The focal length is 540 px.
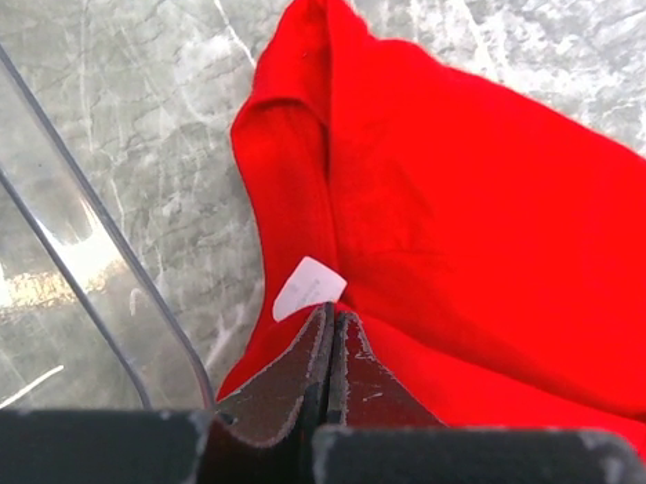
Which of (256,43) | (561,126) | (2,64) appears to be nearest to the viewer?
(2,64)

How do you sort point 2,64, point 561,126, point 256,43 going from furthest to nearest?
point 561,126
point 256,43
point 2,64

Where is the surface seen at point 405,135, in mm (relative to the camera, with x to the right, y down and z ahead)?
(33, -42, 212)

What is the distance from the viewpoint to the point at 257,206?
0.20m

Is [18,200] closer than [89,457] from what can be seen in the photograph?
No

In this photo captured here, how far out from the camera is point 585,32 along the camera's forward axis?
0.828 ft

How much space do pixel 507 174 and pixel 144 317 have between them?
0.16m

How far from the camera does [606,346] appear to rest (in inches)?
9.56

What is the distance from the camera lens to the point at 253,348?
0.20m

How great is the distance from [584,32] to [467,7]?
64 mm

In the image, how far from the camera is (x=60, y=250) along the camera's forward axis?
0.636 ft

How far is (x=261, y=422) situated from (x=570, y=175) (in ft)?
0.69

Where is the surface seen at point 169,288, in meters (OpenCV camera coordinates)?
(-0.056, 0.017, 0.203)

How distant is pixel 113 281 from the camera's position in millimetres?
198

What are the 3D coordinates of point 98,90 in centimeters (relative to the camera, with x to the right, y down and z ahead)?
(-7.9, -5.4, 19.8)

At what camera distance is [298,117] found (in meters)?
0.20

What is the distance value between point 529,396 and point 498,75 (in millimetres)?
145

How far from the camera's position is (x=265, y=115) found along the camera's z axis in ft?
0.66

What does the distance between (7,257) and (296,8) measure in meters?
0.14

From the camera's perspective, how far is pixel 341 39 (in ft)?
0.64

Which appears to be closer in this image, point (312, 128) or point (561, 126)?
point (312, 128)

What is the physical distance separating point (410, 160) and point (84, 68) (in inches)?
4.85
